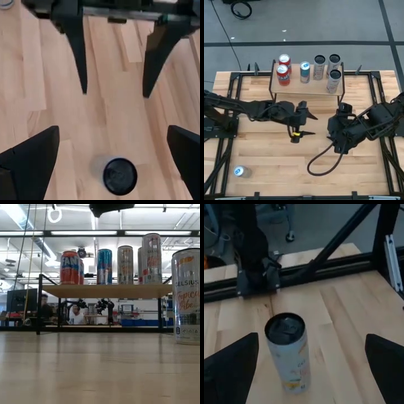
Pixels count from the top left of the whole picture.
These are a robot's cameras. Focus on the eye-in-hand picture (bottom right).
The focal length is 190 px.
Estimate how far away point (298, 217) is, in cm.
306.3
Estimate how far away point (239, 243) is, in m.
0.423
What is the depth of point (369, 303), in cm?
48.1
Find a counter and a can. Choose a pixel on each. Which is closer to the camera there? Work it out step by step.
Counter: at (346, 315), depth ≈ 45.9 cm
Can: at (286, 349), depth ≈ 23.9 cm
Depths: 23.9 < 45.9
Closer: can
